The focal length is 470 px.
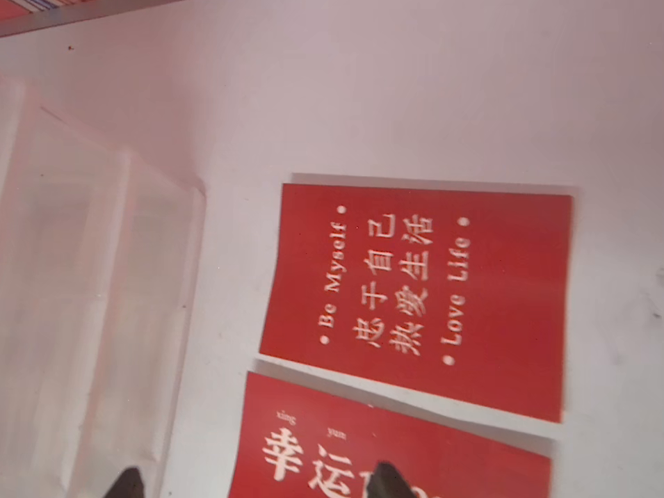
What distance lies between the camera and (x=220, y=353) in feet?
0.90

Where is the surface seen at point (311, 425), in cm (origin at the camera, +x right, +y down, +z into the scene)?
(-1.3, 8.5, 25.0)

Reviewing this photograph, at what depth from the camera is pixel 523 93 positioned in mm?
255

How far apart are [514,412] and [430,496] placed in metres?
0.05

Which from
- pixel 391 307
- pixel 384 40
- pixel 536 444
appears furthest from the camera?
pixel 384 40

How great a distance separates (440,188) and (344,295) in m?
0.07

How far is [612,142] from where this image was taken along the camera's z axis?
238 millimetres

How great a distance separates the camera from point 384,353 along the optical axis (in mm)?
247

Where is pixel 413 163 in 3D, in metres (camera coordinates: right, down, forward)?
(0.042, -0.044, 0.265)

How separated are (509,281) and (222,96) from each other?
0.21 metres

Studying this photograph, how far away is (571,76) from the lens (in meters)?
0.25

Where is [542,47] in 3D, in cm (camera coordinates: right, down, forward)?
(10.6, -9.8, 25.7)

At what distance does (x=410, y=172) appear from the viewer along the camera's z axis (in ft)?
0.87

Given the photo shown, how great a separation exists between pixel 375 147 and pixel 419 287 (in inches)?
3.12

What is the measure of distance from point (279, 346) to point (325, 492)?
0.234ft

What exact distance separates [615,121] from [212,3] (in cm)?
27.3

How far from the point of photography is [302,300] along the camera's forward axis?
26.6 centimetres

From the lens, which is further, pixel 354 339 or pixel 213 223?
pixel 213 223

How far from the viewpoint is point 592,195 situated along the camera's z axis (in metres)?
0.23

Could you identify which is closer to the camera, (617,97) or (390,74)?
(617,97)

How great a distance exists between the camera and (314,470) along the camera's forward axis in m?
0.24

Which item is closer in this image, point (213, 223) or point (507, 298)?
point (507, 298)

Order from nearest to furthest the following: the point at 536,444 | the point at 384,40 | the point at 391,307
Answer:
1. the point at 536,444
2. the point at 391,307
3. the point at 384,40
